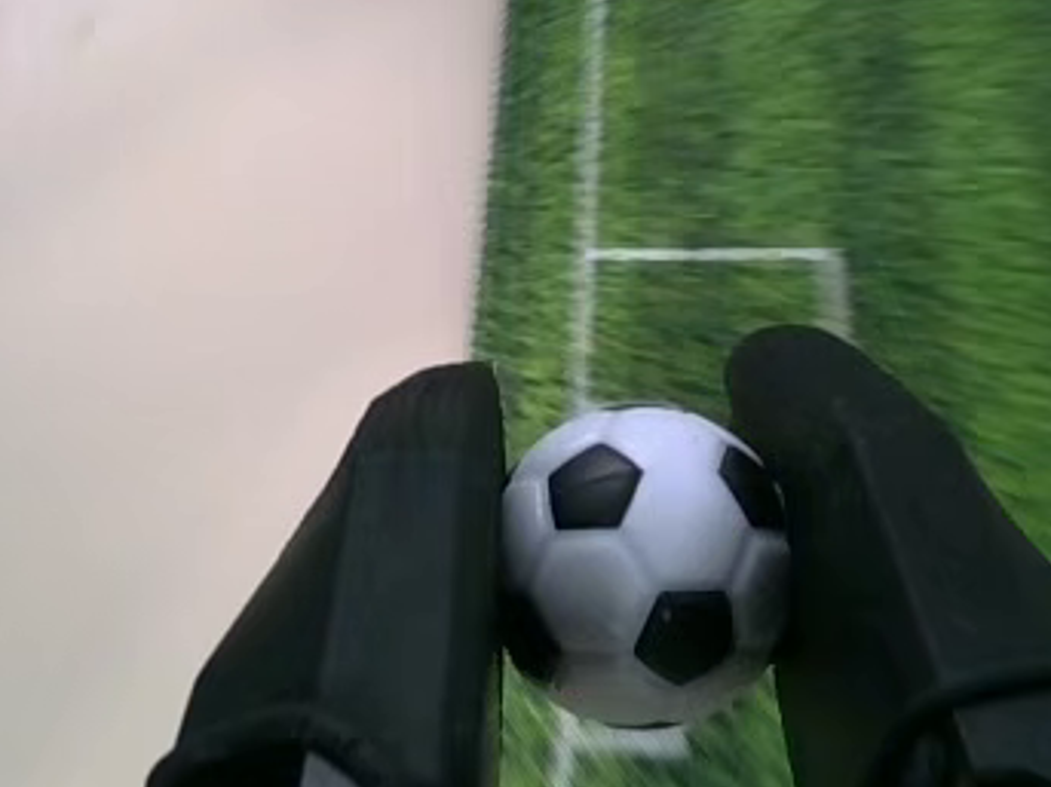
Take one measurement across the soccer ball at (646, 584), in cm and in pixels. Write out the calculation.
True size ≈ 2.2 cm
Edge pixels: (646, 405), (646, 730)
Apparent size = 730 - 405 = 325 px
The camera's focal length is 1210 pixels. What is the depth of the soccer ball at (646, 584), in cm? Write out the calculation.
Distance = focal length * true size / apparent size = 1210 * 2.2 / 325 = 8.2 cm
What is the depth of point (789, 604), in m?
0.080
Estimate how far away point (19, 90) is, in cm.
19.2
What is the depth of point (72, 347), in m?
0.164
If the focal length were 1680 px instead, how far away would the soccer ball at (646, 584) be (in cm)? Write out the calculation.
Distance = focal length * true size / apparent size = 1680 * 2.2 / 325 = 11.4 cm
